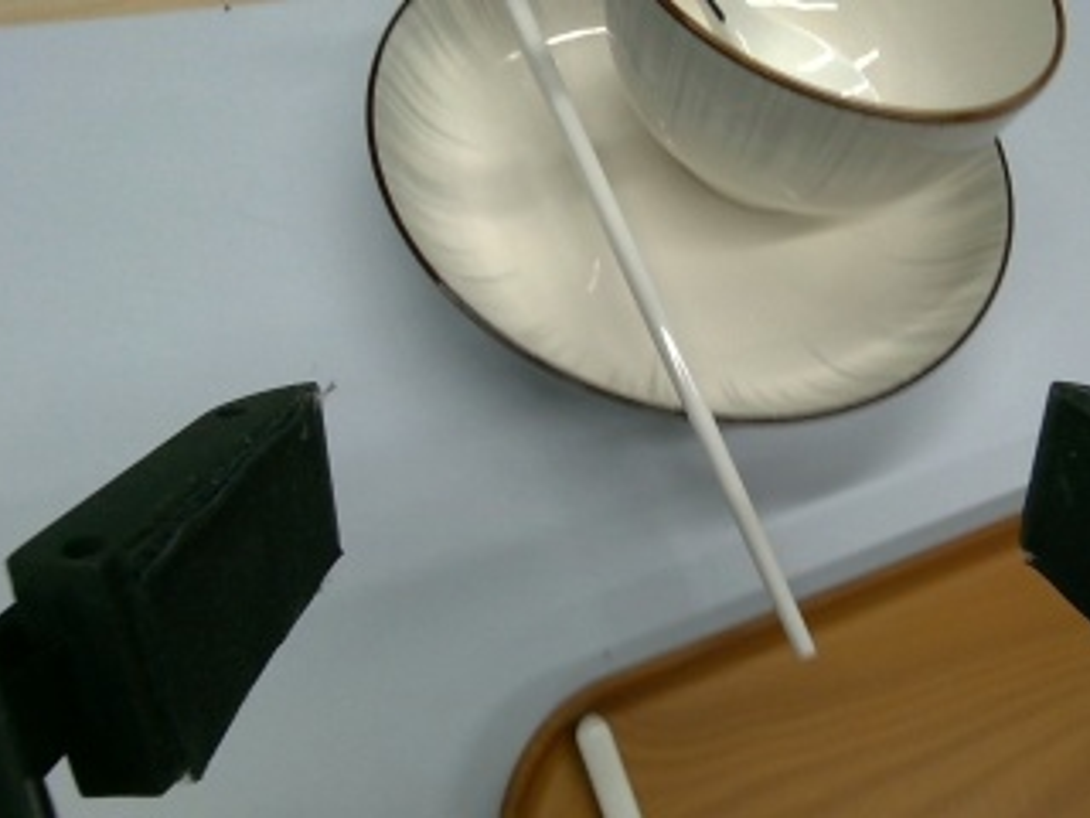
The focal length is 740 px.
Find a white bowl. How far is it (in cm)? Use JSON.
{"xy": [826, 103], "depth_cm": 15.4}
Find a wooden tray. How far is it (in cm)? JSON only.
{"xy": [1013, 717], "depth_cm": 17.8}
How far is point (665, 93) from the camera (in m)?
0.17
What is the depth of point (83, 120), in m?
0.21
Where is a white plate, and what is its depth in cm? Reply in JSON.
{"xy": [499, 219], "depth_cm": 20.6}
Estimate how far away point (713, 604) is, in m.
0.18
